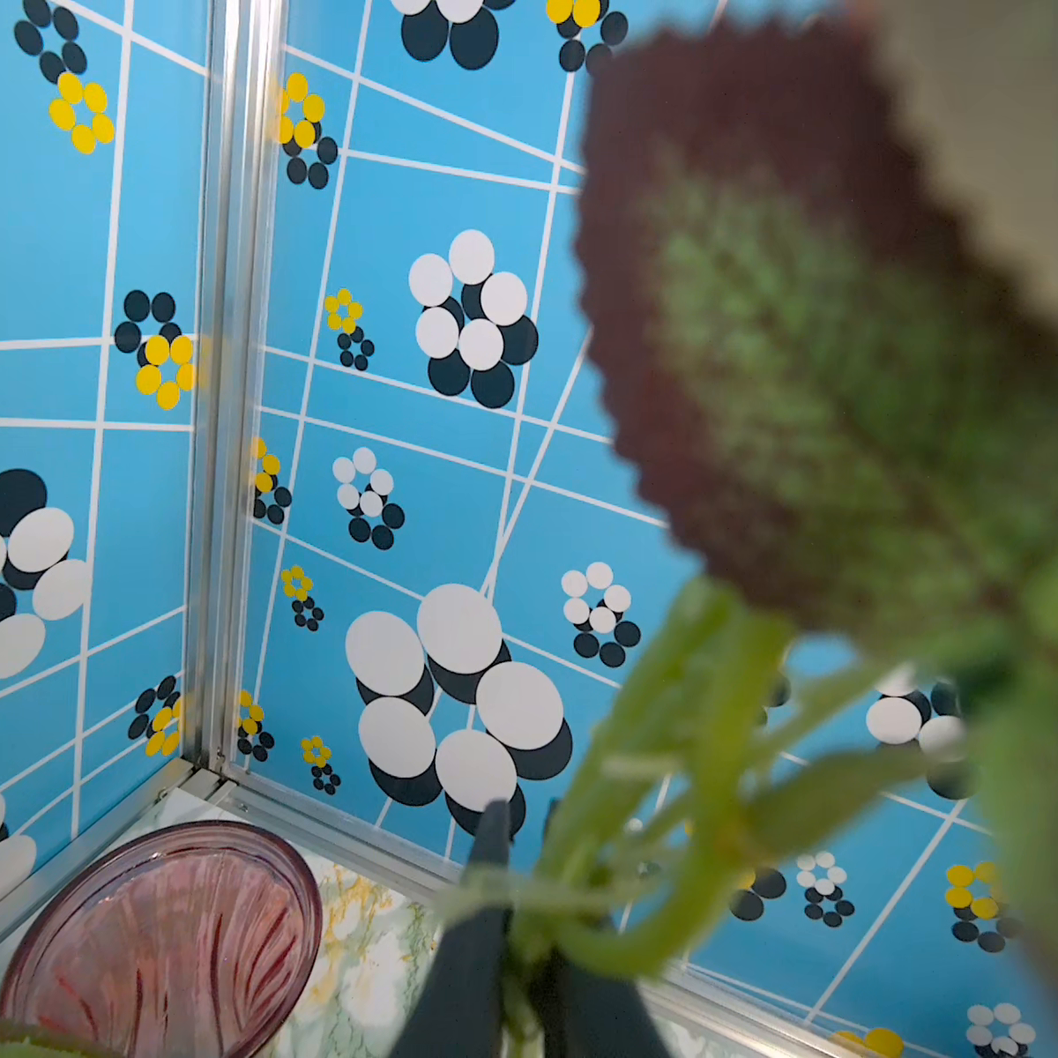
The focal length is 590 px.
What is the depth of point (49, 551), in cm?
40.9
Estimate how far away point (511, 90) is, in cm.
39.8
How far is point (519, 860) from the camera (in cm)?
54.0
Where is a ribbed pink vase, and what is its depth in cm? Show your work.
Position in the image: (161, 964)
Endpoints: (54, 898), (306, 979)
Span in pixels = sqrt((306 - 54)**2 + (979 - 898)**2) = 265 px
True span ~ 9.9 cm
Depth = focal length * true span / span in pixels = 590 * 9.9 / 265 = 22.0 cm
